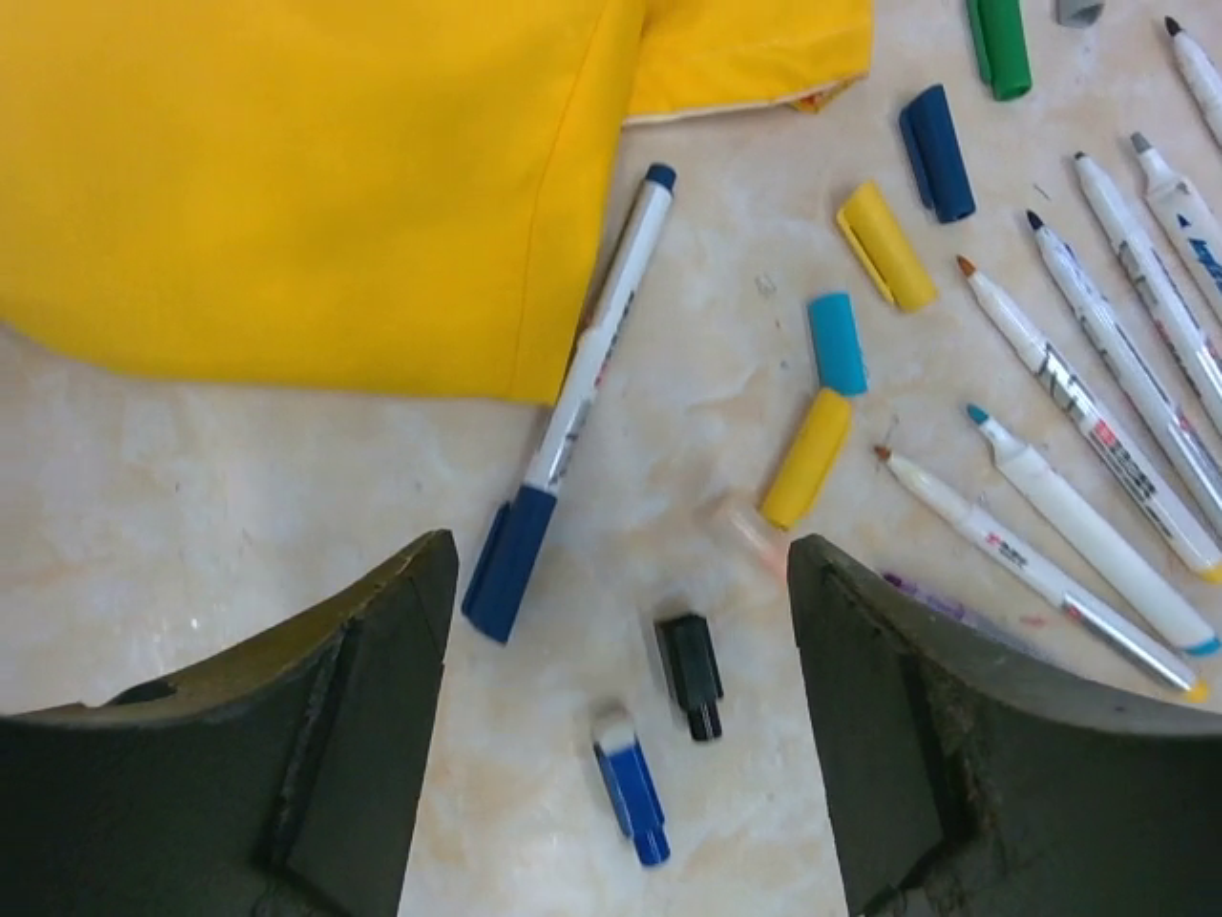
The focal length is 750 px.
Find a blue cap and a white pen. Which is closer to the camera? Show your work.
Blue cap: pixel (520, 526), depth ≈ 19.7 cm
White pen: pixel (965, 516), depth ≈ 22.2 cm
Comparison: 19.7 < 22.2
Answer: blue cap
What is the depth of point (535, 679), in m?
0.20
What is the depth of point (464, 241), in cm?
18.9
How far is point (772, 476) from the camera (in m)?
0.22
